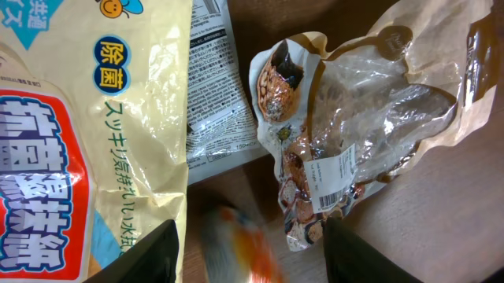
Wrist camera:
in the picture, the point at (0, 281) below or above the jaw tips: below
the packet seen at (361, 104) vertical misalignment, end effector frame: up by 0.020 m
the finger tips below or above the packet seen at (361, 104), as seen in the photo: below
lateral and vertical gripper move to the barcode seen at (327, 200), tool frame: right by 0.056 m, down by 0.049 m
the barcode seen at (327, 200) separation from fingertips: 0.108 m
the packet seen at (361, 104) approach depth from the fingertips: 0.091 m
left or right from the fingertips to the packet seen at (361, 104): right
